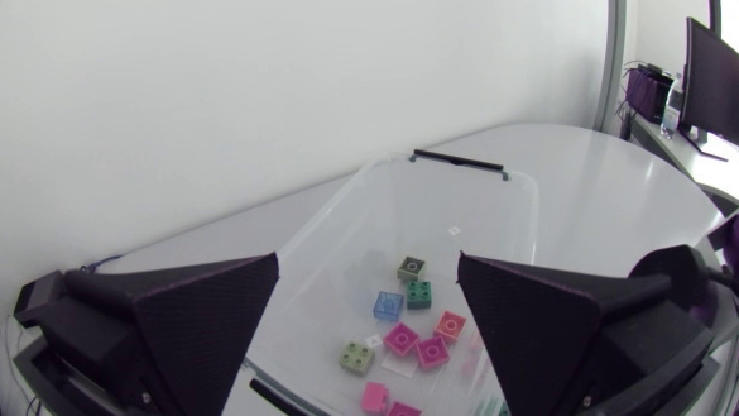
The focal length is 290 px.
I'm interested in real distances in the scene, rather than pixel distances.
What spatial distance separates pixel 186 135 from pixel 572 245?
71.7 centimetres

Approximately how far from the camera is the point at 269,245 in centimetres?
48.1

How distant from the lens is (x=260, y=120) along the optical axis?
0.496 m

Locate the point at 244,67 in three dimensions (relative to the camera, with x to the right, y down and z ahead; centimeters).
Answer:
(-22.2, -24.4, 42.7)

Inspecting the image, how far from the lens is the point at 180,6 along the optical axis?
30.8cm

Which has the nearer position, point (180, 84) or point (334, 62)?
point (180, 84)

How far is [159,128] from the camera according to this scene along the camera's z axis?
0.407 metres

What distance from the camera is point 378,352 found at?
320 mm

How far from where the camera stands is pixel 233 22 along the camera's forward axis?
371mm

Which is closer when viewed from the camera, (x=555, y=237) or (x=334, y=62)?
(x=555, y=237)

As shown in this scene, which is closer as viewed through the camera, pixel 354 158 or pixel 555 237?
pixel 555 237

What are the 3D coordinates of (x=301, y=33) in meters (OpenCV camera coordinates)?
(-0.123, -0.312, 0.436)

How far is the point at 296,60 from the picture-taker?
0.462 metres

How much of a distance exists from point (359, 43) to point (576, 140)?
67.9 cm

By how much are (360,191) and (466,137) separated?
533mm

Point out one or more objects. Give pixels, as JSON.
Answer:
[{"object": "clear container", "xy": [341, 221]}]

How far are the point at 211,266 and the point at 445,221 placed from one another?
325 mm

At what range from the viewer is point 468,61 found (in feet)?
2.046
